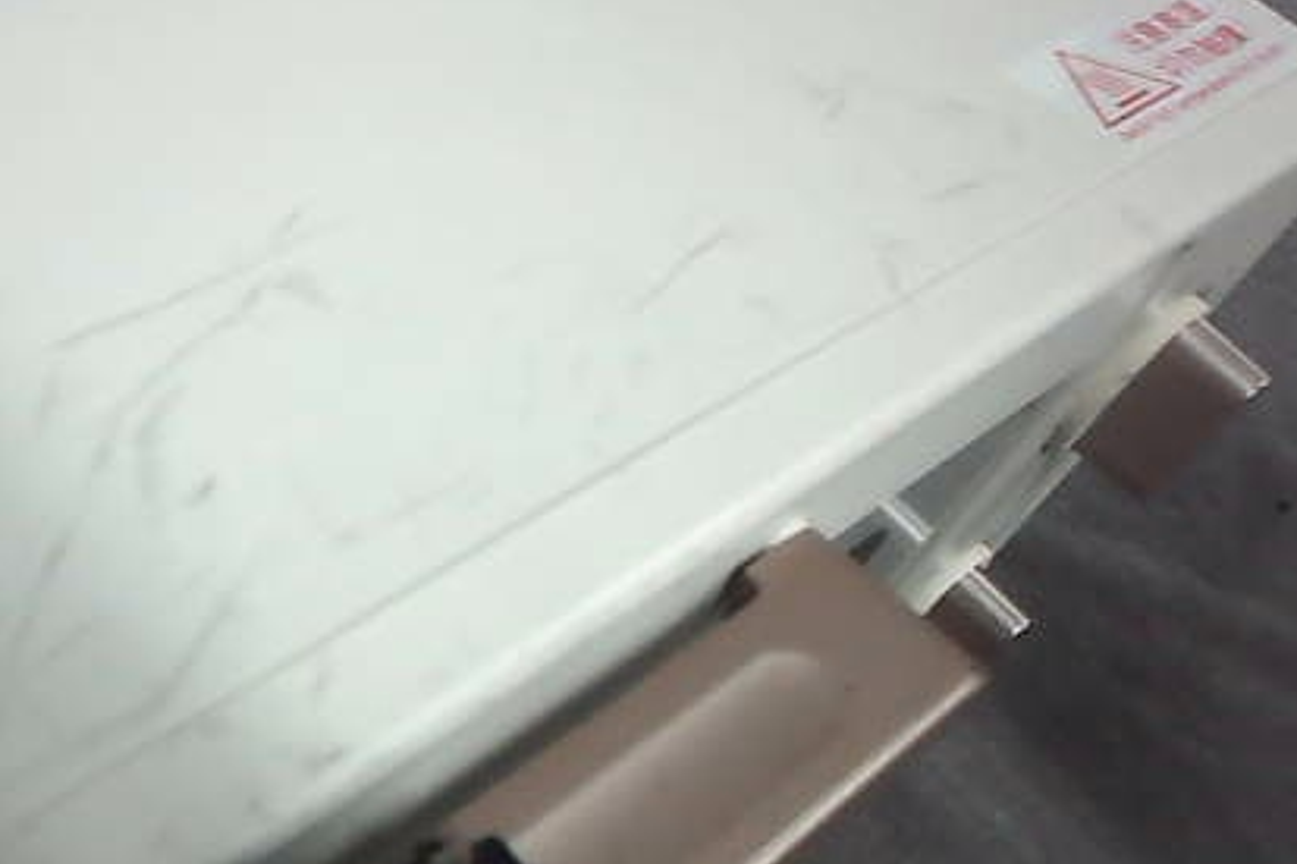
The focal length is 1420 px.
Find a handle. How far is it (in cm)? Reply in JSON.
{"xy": [758, 746], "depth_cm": 14.6}
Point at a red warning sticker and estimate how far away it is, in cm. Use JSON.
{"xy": [1157, 70], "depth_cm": 21.5}
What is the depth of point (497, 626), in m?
0.132
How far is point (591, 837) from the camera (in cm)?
13.7
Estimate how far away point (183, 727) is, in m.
0.120
